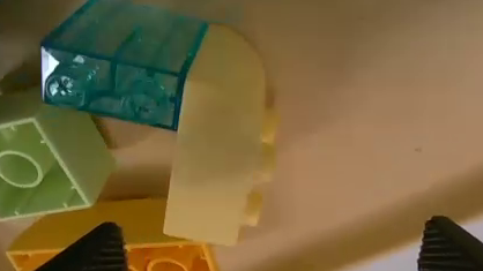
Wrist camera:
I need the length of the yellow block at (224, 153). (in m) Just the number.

0.055

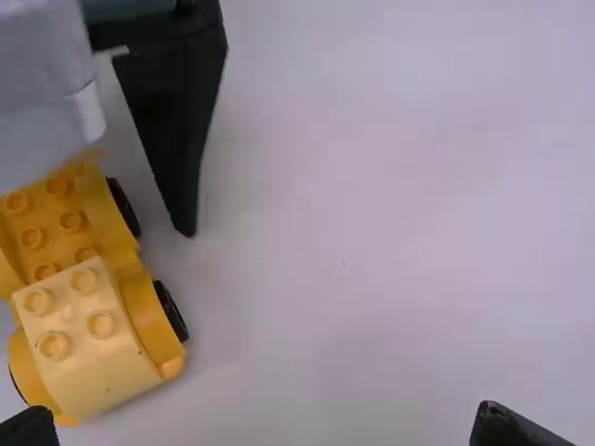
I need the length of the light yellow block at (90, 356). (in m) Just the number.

0.049

